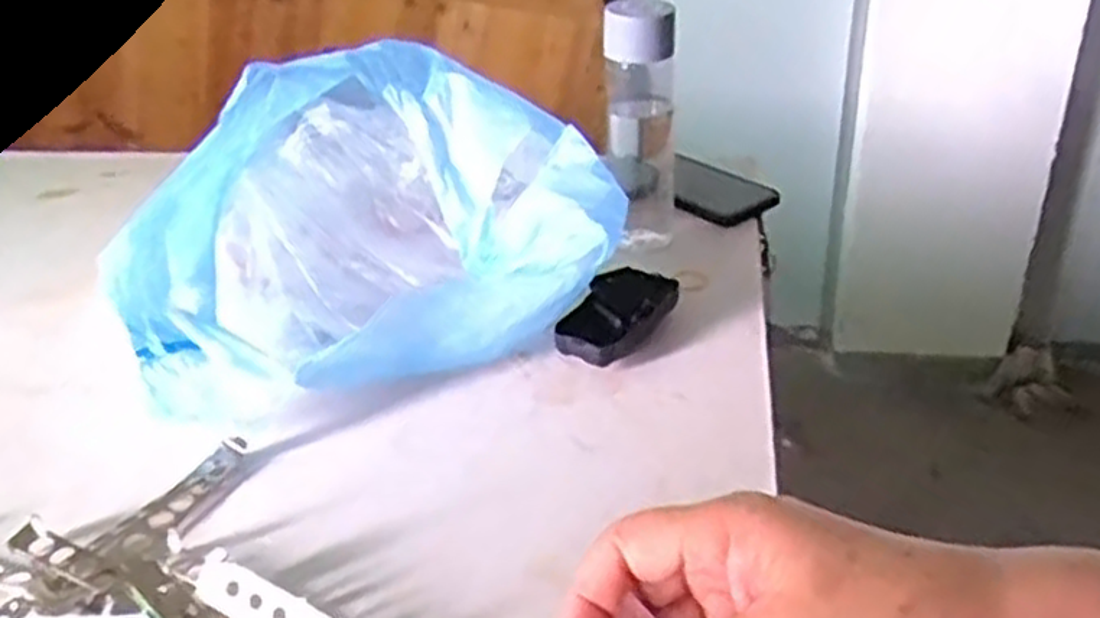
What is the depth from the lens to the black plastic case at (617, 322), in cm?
70.5
